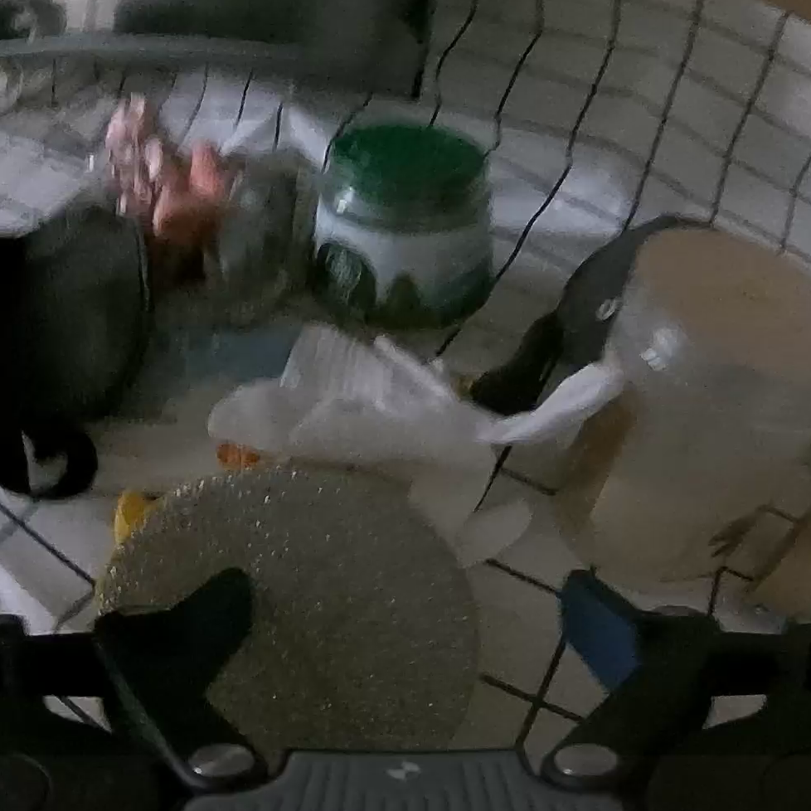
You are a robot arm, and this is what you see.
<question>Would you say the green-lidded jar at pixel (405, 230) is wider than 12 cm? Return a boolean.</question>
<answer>false</answer>
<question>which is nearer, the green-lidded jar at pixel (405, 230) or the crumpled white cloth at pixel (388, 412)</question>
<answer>The crumpled white cloth sits closer.</answer>
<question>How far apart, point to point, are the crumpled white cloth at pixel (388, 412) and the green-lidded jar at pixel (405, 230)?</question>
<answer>Around 0.080 m, point to point.</answer>
